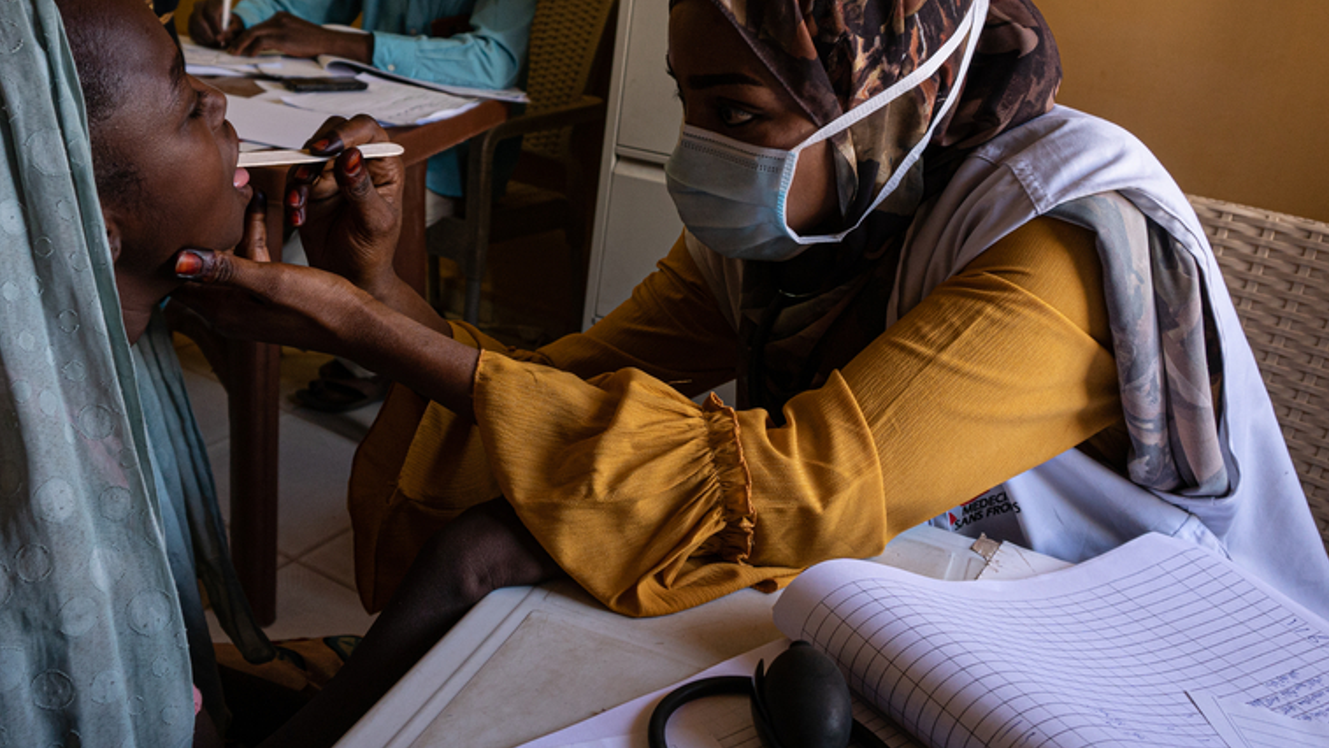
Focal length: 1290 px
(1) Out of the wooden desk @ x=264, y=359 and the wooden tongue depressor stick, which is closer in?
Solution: wooden tongue depressor stick
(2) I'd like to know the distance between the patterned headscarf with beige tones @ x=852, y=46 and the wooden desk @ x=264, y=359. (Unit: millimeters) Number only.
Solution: 881
